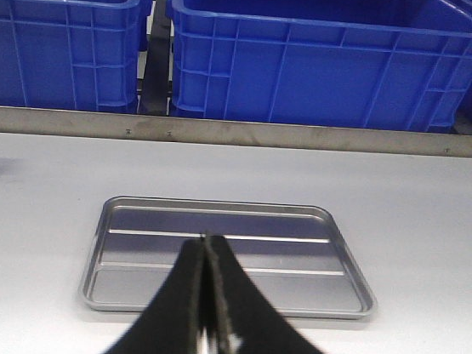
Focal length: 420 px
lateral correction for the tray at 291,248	Right
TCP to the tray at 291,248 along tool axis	10in
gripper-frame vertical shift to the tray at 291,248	Down 6in
